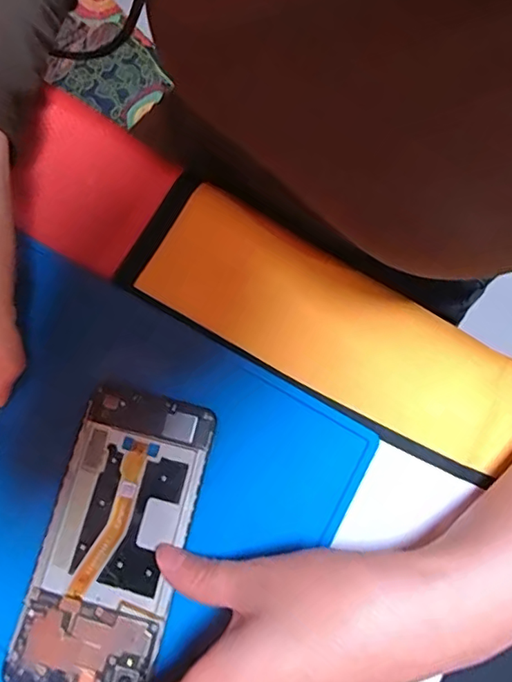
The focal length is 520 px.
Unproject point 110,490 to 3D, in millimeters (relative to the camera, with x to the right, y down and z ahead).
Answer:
(-78, 79, 282)

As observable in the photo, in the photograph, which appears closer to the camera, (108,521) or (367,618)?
(367,618)

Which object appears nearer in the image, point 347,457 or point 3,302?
point 3,302

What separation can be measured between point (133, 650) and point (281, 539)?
89 millimetres

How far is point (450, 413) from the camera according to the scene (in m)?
0.305

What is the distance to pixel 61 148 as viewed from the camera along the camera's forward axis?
1.088ft

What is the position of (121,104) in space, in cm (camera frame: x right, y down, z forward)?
(-28.9, -51.0, 108.1)

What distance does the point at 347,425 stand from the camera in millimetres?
298

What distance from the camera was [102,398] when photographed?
289 millimetres

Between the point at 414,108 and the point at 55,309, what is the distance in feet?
0.724

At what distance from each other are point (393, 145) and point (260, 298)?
13.3 cm

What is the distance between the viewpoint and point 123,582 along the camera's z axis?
0.897ft

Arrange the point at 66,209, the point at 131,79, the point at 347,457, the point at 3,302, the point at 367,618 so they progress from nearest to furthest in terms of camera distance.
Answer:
the point at 367,618, the point at 3,302, the point at 347,457, the point at 66,209, the point at 131,79

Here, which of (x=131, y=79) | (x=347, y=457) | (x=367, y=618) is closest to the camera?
(x=367, y=618)

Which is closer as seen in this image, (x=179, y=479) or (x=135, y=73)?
(x=179, y=479)

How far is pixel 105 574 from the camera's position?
27.4cm

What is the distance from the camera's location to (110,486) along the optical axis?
0.283 metres

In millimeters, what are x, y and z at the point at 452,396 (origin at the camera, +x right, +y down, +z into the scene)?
(111, 31, 307)

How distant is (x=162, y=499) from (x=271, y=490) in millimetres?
59

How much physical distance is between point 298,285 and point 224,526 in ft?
0.468

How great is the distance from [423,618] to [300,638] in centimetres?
4.8

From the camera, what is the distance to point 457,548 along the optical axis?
0.758 ft

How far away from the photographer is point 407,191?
8.91 inches
